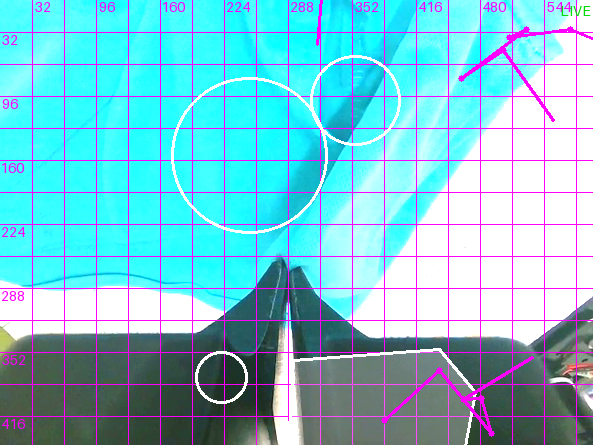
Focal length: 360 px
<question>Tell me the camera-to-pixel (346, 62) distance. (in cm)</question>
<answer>~15.4 centimetres</answer>
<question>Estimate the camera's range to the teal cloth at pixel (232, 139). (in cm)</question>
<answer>~16.9 centimetres</answer>
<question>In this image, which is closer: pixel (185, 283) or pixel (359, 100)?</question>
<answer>pixel (359, 100)</answer>
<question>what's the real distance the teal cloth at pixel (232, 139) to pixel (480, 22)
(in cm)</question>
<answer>~11.5 centimetres</answer>
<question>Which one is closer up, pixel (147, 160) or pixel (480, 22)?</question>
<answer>pixel (480, 22)</answer>
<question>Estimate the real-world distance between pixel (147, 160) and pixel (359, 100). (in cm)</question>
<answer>~10.1 centimetres</answer>
